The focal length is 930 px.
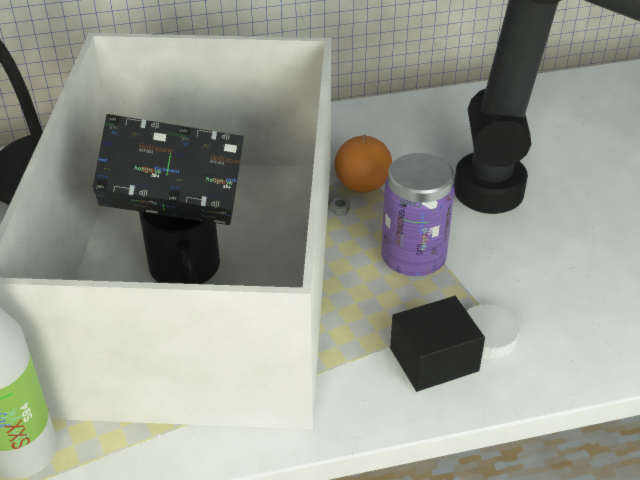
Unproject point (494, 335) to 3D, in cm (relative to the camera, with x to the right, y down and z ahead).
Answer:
(16.6, 9.1, 88.6)

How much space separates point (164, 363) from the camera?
77.3 centimetres

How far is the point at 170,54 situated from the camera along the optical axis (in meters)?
1.006

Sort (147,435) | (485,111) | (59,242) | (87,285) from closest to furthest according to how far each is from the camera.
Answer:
(87,285) < (147,435) < (59,242) < (485,111)

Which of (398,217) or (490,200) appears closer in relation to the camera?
(398,217)

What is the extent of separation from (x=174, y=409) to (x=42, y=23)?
619mm

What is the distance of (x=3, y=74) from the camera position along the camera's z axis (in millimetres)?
1234

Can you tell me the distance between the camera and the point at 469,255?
0.990 m

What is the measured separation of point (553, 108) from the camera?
1.192 meters

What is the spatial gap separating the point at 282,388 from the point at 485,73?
789mm

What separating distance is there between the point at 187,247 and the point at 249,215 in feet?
0.493

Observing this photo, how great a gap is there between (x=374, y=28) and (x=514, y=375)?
24.78 inches

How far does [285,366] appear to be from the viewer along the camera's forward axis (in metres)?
0.768

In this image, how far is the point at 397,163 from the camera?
91.9cm

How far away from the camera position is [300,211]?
1038mm

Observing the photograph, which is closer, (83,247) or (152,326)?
(152,326)

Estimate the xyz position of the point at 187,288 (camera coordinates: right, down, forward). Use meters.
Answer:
(-0.101, 0.037, 0.714)

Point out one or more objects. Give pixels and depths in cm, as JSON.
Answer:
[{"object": "jar", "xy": [417, 214], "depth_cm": 90.2}, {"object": "mug", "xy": [180, 248], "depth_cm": 89.9}]
